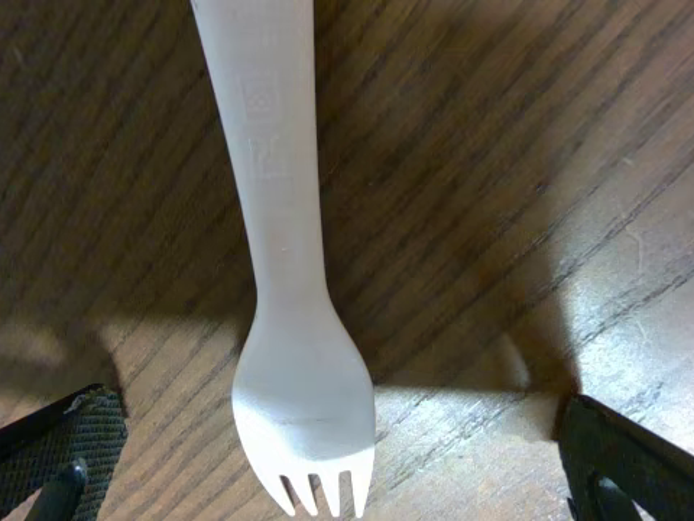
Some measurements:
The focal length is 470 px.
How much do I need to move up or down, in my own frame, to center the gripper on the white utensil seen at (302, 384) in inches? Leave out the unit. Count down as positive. -0.6
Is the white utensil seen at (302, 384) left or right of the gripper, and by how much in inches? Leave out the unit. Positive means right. -0.2
